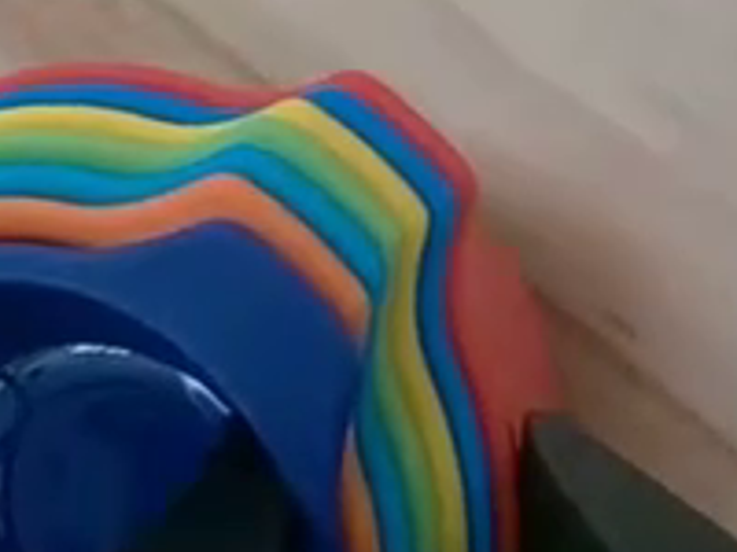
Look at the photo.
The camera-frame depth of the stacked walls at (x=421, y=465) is ninety-five millimetres.
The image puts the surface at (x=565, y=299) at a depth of one hundred fifty-three millimetres.
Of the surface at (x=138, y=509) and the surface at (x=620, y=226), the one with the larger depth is the surface at (x=620, y=226).
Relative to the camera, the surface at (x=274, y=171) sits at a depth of ninety-eight millimetres.
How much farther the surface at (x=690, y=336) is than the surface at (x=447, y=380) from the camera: forty-seven millimetres.
